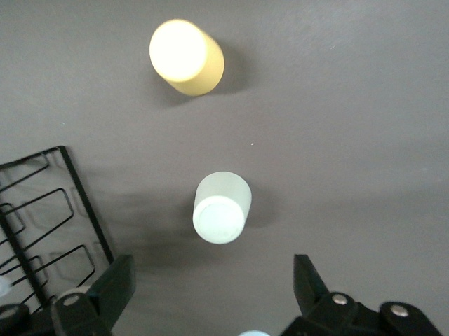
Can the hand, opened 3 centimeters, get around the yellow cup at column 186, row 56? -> No
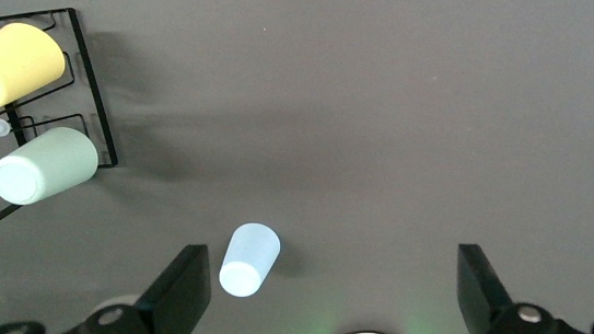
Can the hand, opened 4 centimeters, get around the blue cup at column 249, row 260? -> No
